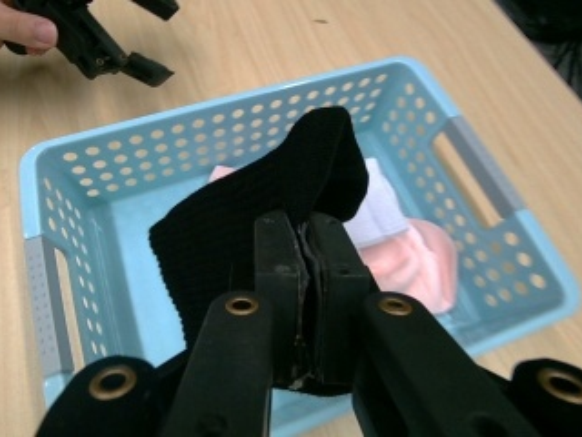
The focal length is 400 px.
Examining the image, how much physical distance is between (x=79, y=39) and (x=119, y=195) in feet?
0.39

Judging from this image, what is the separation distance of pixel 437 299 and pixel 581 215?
17.4 cm

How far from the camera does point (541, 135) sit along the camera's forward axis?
406 millimetres

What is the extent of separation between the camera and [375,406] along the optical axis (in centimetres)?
7.1

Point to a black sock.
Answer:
(215, 232)

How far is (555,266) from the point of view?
0.817 feet

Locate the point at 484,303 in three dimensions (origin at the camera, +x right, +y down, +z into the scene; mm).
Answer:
(143, 63, 304)

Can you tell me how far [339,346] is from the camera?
0.08 m

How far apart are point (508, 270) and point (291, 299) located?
24.7cm

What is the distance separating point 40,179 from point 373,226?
23.2 centimetres

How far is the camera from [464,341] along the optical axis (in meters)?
0.24

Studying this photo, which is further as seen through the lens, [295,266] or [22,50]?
[22,50]

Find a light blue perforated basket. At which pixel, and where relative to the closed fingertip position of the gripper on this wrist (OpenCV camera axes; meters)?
(93, 173), offset (-0.143, -0.041, 0.163)

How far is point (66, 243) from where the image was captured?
247mm

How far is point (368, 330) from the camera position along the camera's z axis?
7.0cm

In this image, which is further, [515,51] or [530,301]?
[515,51]

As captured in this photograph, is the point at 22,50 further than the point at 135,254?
Yes

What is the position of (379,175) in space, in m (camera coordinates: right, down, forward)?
(0.069, -0.034, 0.321)

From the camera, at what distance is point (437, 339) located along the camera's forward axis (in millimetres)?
65
